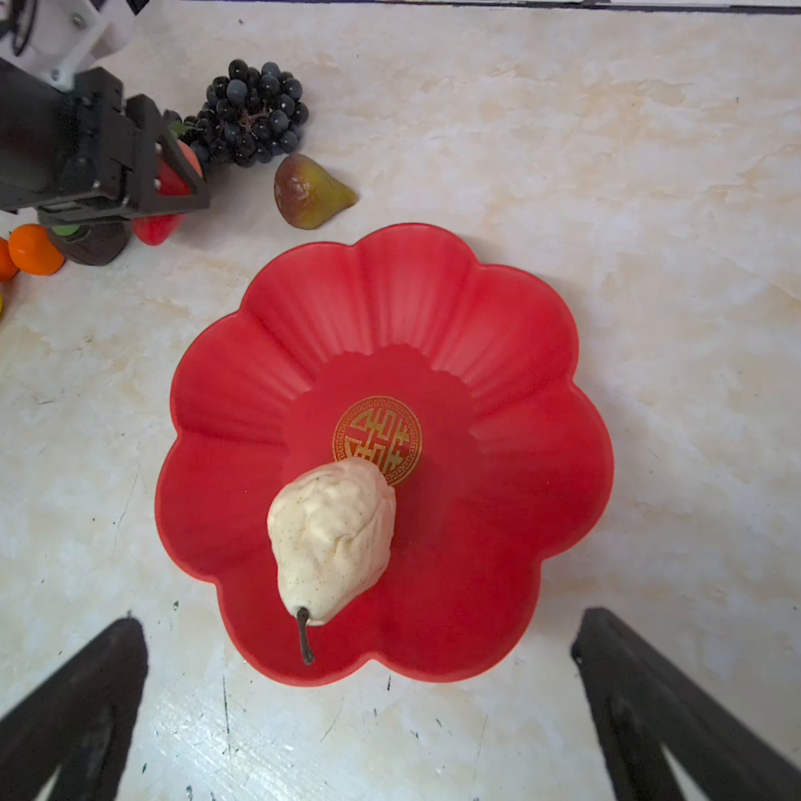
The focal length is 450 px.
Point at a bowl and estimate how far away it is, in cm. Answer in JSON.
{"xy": [394, 352], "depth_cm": 32.2}
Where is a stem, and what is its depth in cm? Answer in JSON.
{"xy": [309, 657], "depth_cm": 18.4}
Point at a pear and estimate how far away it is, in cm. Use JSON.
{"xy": [314, 195], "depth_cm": 35.6}
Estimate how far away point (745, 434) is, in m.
0.254
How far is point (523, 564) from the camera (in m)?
0.213
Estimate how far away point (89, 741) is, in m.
0.081
